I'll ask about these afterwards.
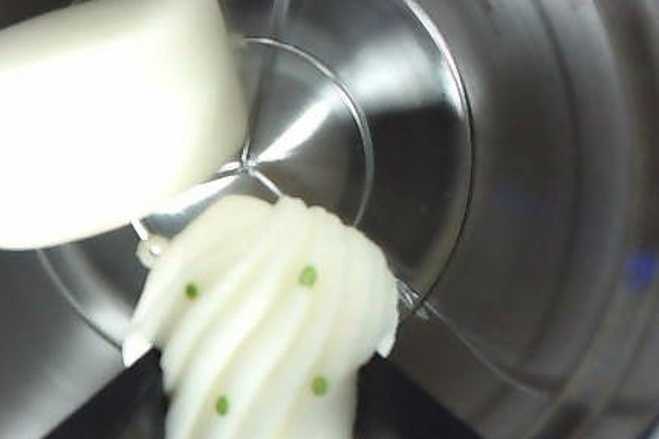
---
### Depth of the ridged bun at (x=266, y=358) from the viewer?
roughly 102 mm

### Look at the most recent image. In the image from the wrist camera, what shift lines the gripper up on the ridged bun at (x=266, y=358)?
1 mm to the right and 13 mm up

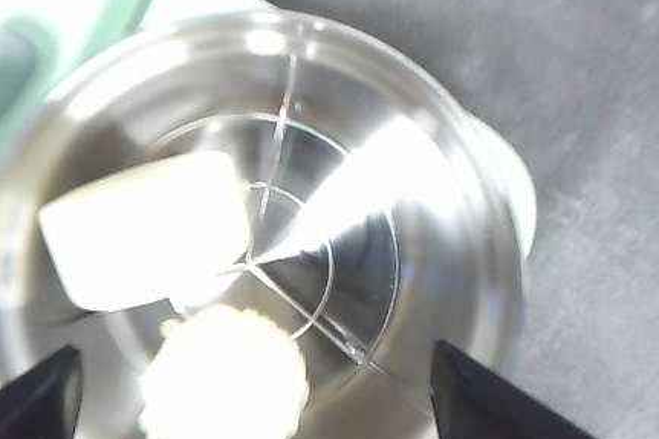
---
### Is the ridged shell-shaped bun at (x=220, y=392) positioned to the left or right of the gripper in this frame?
left

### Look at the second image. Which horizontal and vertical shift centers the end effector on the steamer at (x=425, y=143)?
46 mm to the right and 19 mm up

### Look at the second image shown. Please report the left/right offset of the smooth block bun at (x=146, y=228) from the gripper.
32 mm to the left

